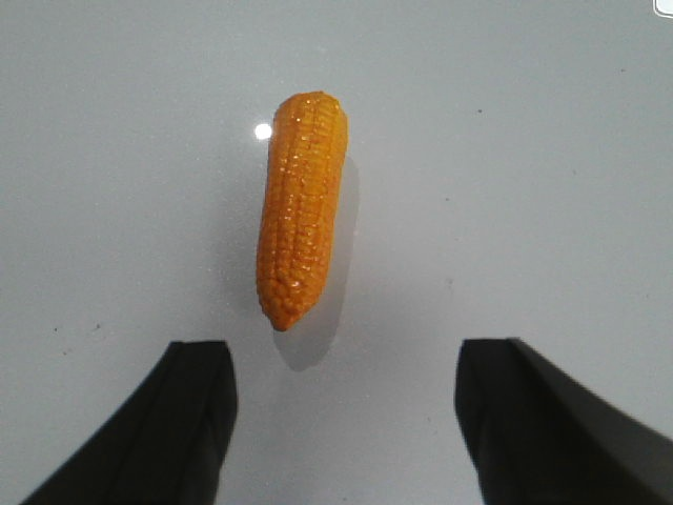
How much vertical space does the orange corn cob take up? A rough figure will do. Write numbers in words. Two inches.
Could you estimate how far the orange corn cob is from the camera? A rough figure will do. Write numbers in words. Eleven inches.
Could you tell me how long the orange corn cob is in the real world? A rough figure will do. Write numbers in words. Five inches.
